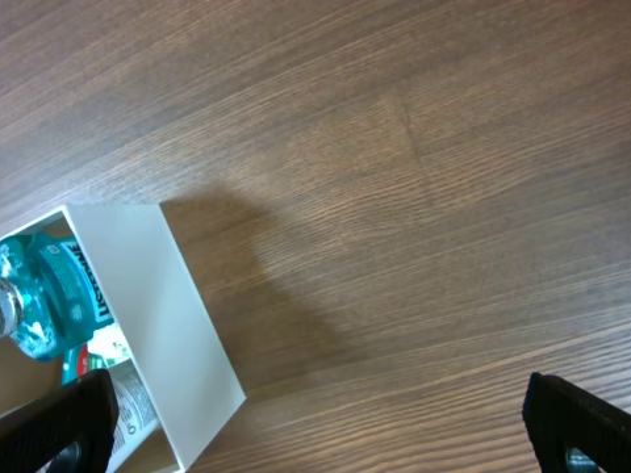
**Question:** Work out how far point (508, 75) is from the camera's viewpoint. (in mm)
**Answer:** 303 mm

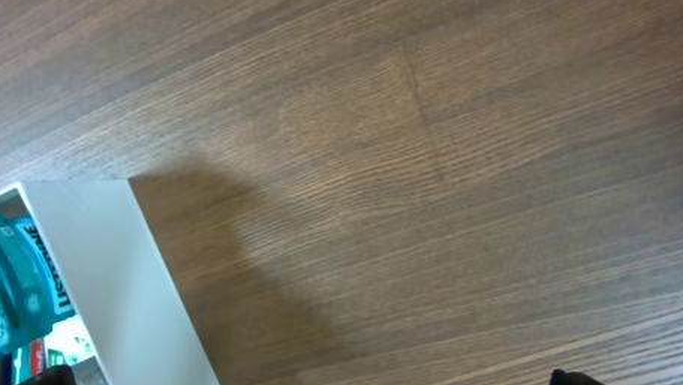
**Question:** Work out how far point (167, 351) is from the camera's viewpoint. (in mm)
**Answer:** 313 mm

